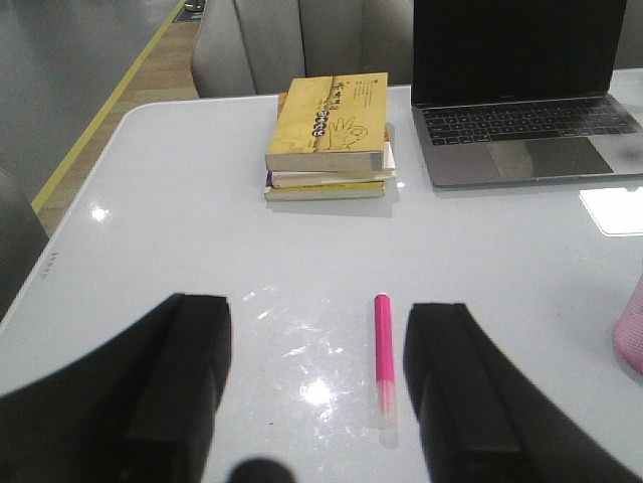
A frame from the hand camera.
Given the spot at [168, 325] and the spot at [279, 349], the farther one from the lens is the spot at [279, 349].
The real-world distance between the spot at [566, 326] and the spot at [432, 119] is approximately 38.2 centimetres.
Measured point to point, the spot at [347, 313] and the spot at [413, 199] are 19.5 centimetres apart.
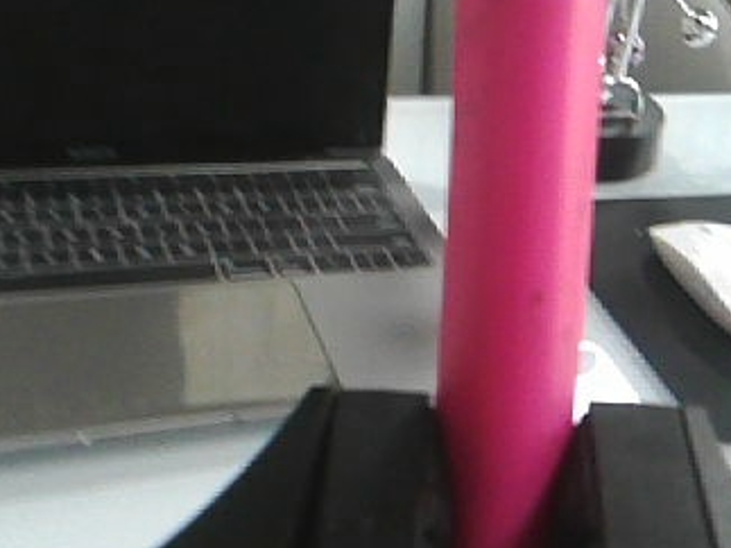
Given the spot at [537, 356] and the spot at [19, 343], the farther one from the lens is the spot at [19, 343].
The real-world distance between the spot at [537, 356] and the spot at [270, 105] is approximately 50.3 centimetres.
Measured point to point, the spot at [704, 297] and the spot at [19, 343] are 30.2 centimetres apart.
